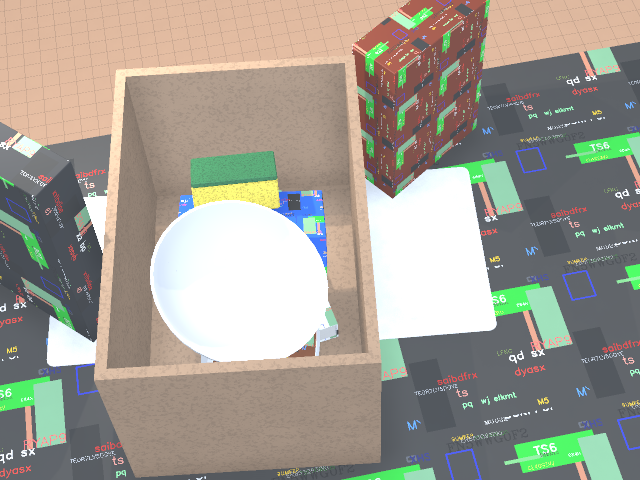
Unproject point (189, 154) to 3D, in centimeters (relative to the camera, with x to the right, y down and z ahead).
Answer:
(-15.4, -10.1, 136.9)

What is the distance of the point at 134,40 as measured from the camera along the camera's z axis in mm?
2744

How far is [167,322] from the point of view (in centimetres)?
107.4

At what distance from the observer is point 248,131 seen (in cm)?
133.9

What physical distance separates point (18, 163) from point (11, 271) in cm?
22.8

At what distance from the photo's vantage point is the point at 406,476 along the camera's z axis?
1215 mm

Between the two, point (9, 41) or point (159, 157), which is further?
point (9, 41)

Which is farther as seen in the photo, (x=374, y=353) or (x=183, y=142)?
(x=183, y=142)

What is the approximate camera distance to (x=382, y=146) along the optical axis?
4.446 ft

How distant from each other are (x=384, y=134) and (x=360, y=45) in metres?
0.12

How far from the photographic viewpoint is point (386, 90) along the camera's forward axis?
1.27 m

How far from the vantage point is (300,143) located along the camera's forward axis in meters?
1.36

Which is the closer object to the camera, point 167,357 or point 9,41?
point 167,357

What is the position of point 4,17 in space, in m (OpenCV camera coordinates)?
(-0.765, -0.539, 2.806)

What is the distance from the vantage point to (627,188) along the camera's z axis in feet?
4.64

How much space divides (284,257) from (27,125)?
158.6cm

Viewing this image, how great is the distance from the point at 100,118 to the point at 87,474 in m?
1.50
